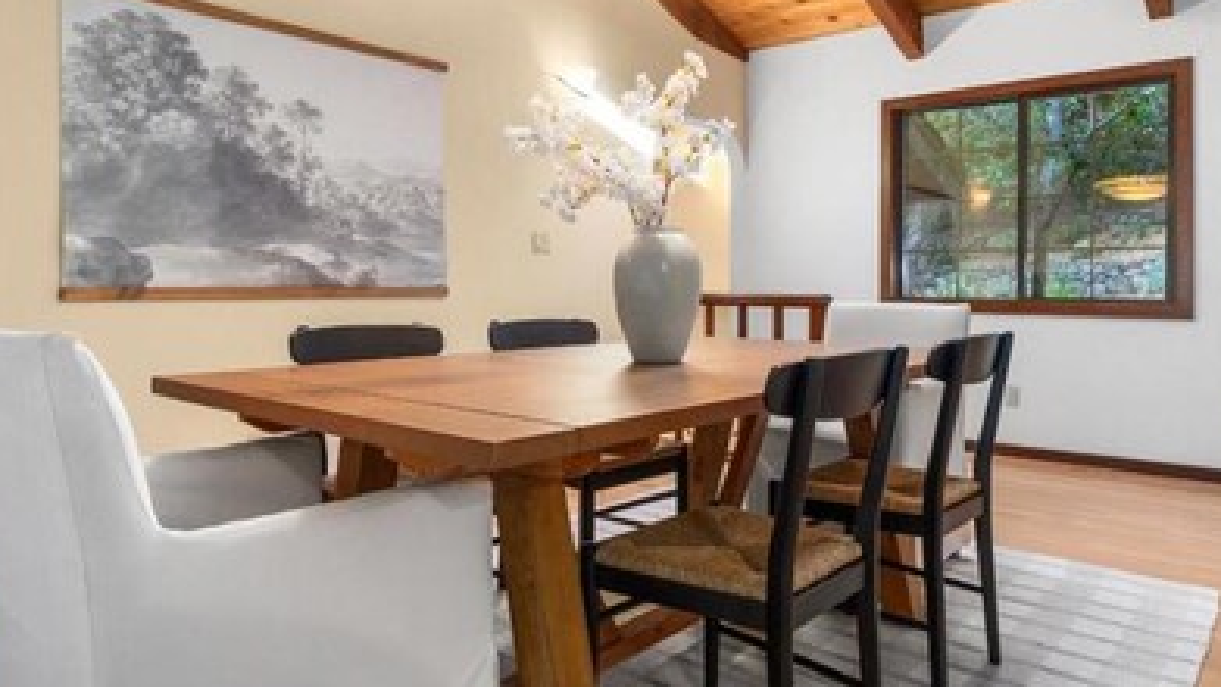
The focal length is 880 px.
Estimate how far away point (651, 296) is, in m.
2.129
